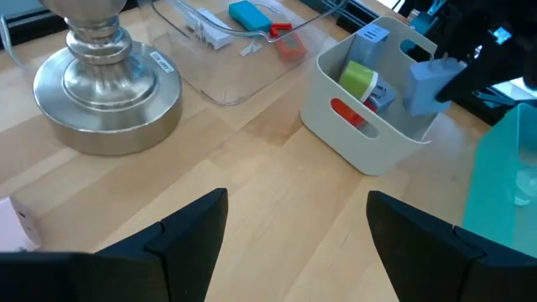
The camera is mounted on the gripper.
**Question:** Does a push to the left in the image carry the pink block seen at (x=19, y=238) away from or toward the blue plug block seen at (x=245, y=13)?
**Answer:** away from

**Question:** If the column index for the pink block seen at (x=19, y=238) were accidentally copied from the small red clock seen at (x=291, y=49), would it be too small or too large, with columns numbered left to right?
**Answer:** too large

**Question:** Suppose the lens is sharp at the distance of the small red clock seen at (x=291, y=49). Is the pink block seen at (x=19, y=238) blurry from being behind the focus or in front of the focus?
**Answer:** in front of the focus

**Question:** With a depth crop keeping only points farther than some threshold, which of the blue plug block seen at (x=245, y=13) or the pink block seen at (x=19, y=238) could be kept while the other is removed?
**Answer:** the blue plug block

